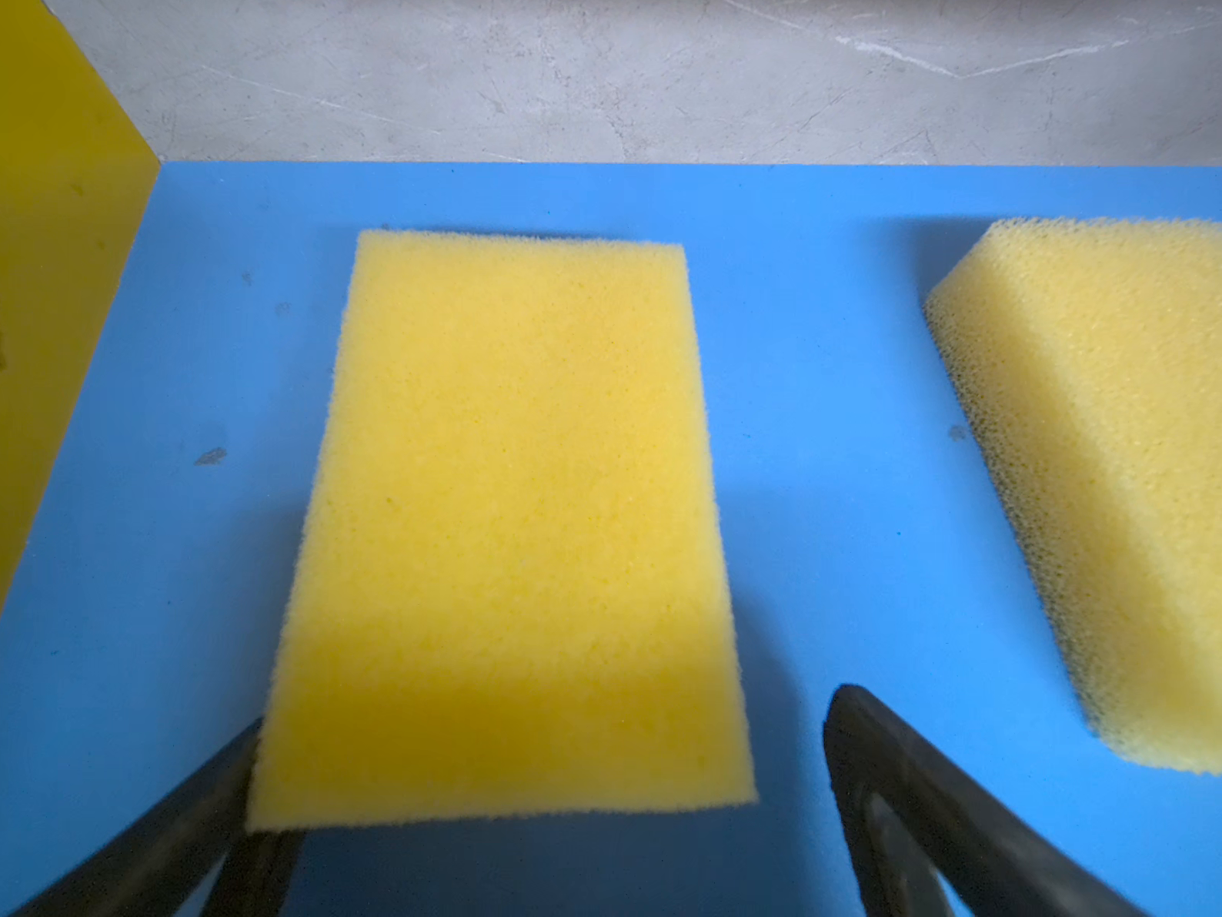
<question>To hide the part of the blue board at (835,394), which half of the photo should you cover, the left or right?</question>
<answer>right</answer>
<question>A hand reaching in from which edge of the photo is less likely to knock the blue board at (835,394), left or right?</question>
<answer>left</answer>
